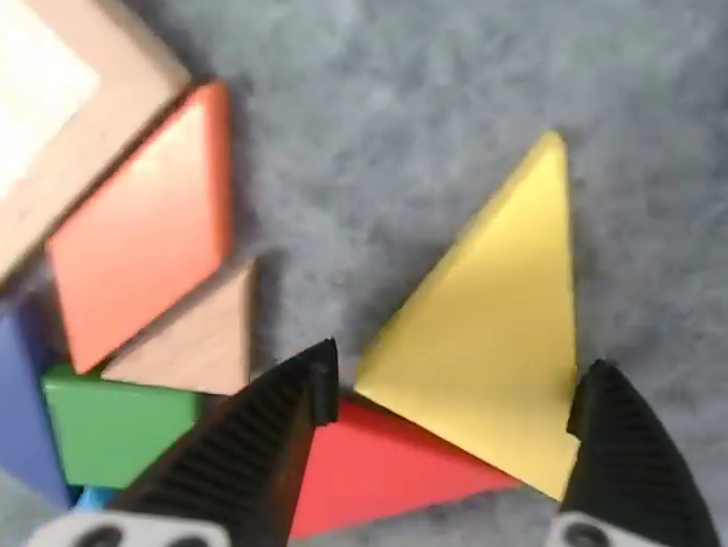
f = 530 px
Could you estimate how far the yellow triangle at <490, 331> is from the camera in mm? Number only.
113
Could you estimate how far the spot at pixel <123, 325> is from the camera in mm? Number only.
118
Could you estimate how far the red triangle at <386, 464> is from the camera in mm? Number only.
134
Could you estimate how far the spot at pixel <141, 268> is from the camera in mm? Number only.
111
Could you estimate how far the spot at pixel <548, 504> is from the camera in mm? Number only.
145
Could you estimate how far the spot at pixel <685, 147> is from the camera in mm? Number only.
100
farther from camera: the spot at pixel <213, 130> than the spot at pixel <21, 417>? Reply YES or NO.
NO
